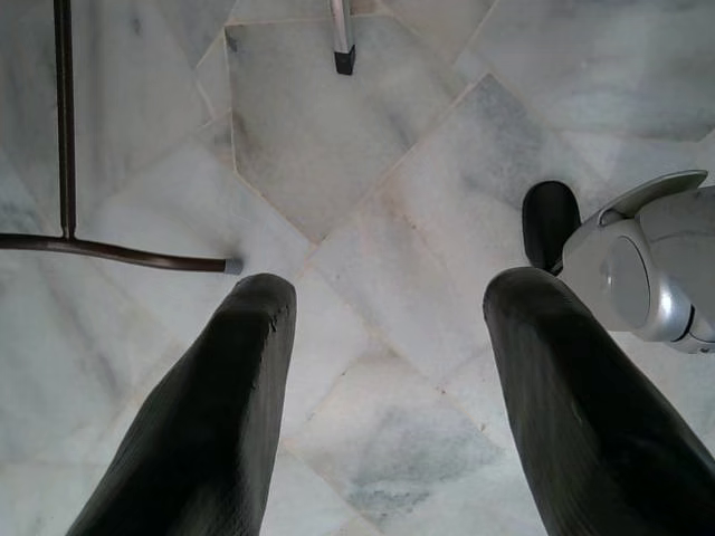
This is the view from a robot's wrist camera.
Q: depth of the marble floor @ (x=369, y=166) relative to the point at (x=673, y=315), how much more
A. 15.0 inches B. 26.7 inches
A: A
Q: Of the point at (x=590, y=249) and the point at (x=127, y=27), which one is farther from the camera?
A. the point at (x=590, y=249) B. the point at (x=127, y=27)
A: B
Q: Determine the distance from the marble floor @ (x=369, y=166) to the point at (x=673, y=315).
A. 35.3 inches B. 17.5 inches
A: B
Q: Need the farther of the point at (x=507, y=190) and the point at (x=603, y=237) from the camera.
A. the point at (x=603, y=237) B. the point at (x=507, y=190)
A: B
Q: What's the range from the camera to the point at (x=439, y=103)?
A. 43.5 inches B. 12.5 inches C. 23.3 inches
A: C
Q: Length of the straight line joining the point at (x=439, y=103) and the point at (x=507, y=190)?
A. 21.8 inches B. 11.1 inches C. 5.7 inches
A: C
Q: the depth at the point at (x=92, y=250)?
A. 59.0 inches B. 23.2 inches C. 37.0 inches
A: B
